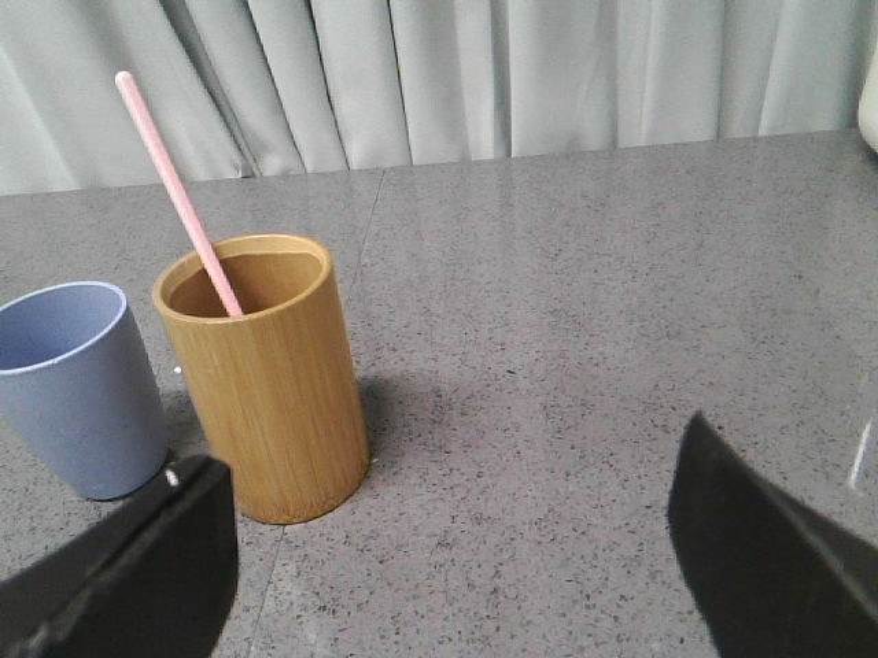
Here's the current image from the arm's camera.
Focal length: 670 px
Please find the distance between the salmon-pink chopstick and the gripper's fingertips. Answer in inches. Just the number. 10.3
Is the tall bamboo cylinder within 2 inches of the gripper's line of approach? No
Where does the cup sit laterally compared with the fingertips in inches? left 6.9
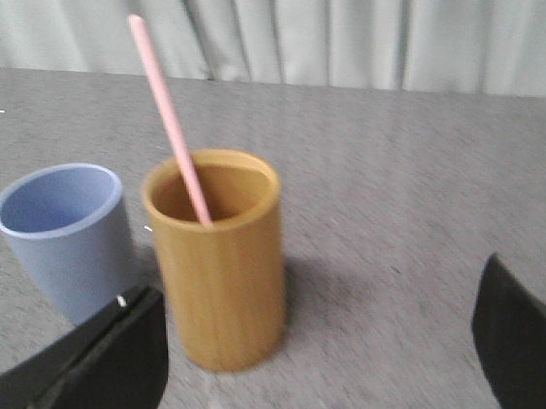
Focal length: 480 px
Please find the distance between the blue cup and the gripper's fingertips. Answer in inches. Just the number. 9.2
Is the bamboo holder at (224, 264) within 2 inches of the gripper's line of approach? No
